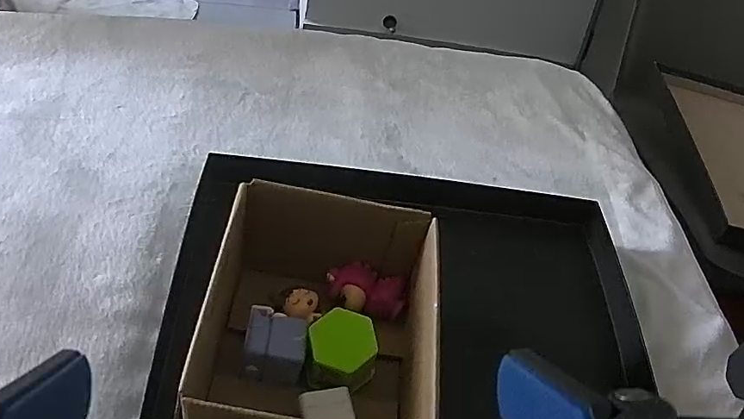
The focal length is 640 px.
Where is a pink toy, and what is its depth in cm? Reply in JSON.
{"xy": [355, 287], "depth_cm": 48.8}
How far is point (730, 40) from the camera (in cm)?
93.7
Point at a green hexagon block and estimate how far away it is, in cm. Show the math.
Pixel: (340, 337)
Opposite edges: (343, 309), (343, 385)
Size in the image = 385 - 309 = 76 px
Real size ≈ 5.3 cm
Depth = focal length · real size / size in the image = 640 · 5.3 / 76 = 44.6 cm
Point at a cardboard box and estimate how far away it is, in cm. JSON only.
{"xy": [283, 236], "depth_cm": 50.1}
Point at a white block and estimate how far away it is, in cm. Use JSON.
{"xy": [326, 403], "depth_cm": 41.5}
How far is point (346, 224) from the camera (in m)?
0.485
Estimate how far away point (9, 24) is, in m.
0.879
